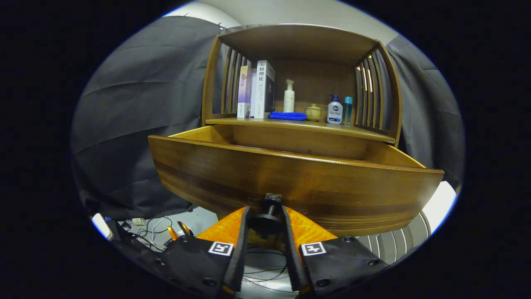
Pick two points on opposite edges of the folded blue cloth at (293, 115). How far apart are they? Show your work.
True size ~ 13.2 cm
Edges: (269, 114), (306, 117)
Apparent size = sqrt((306 - 269)**2 + (117 - 114)**2) = 37 px
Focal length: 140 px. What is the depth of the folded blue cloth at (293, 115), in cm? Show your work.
Depth = focal length * true size / apparent size = 140 * 13.2 / 37 = 49.9 cm
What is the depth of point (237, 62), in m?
0.449
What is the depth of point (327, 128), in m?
0.274
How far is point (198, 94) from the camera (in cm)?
78.9
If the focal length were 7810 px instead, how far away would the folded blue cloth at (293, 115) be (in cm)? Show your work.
Depth = focal length * true size / apparent size = 7810 * 13.2 / 37 = 2786.3 cm
